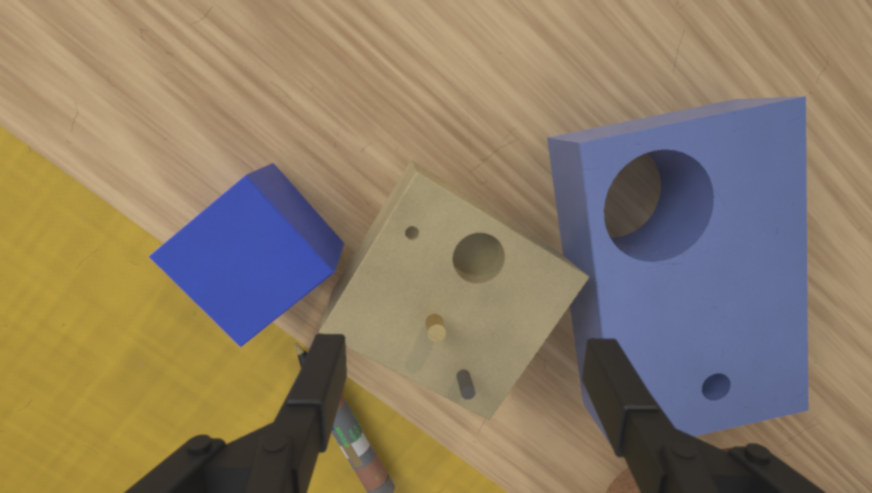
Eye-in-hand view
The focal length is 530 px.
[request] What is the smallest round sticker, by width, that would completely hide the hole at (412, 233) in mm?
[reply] 6
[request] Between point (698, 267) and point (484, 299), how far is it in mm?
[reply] 94
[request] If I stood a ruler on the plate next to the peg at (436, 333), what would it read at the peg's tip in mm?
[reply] 11
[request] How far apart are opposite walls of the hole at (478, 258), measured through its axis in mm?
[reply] 21
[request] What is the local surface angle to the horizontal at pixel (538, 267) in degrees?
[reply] 0
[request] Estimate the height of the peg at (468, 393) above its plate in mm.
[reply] 14
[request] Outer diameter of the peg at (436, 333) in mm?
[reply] 7
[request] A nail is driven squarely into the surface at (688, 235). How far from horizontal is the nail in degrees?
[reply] 0
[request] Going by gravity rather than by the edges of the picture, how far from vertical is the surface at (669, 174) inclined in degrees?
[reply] 0
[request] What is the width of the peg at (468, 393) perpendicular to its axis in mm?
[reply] 6
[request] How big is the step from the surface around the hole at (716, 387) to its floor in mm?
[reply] 11
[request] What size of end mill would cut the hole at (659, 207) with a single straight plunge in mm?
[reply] 47
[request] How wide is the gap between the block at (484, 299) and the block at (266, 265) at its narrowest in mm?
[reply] 7
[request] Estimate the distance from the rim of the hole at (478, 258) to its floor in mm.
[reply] 13
